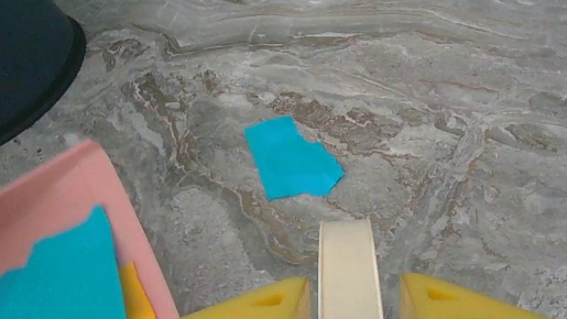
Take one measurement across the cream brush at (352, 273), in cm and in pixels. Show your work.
Real size: about 2.2 cm
Edges: (318, 273), (378, 273)
Apparent size = 378 - 318 = 60 px
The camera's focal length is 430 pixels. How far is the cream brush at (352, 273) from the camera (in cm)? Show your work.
Distance = focal length * real size / apparent size = 430 * 2.2 / 60 = 15.8 cm
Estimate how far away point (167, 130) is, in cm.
39.2
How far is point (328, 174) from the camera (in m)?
0.34
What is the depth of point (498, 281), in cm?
27.3
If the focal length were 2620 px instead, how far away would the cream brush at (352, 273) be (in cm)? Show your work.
Distance = focal length * real size / apparent size = 2620 * 2.2 / 60 = 96.1 cm
